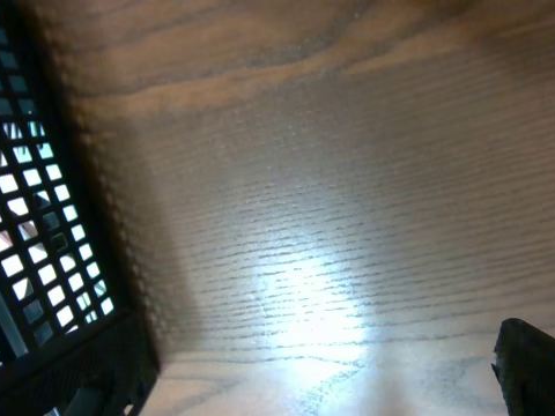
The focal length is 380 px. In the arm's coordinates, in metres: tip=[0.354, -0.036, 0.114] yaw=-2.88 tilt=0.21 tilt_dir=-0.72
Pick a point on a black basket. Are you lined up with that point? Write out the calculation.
Black basket: pixel (31, 373)
Going straight down, the gripper lands at: (343, 211)
Gap right in the picture ≈ -0.048 m
Gap up in the picture ≈ 0.012 m, after correcting for the viewing angle (in raw pixels, the point is below the landing spot)
Picture right, in the arm's axes = (cos(yaw), sin(yaw)) = (cos(-2.88), sin(-2.88)) = (-0.966, -0.259)
Picture up, in the arm's axes = (-sin(yaw), cos(yaw)) = (0.259, -0.966)
Move = gap right × picture right + gap up × picture up = -0.048 × (-0.966, -0.259) + 0.012 × (0.259, -0.966) = (0.049, 0.001) m
Goal = tip + move = (0.354, -0.036) + (0.049, 0.001) = (0.403, -0.035) m
Distance to move = √(0.049² + 0.001²) = 0.049 m
Lined up (within 0.02 m)? 0.049 ≥ 0.02, so no
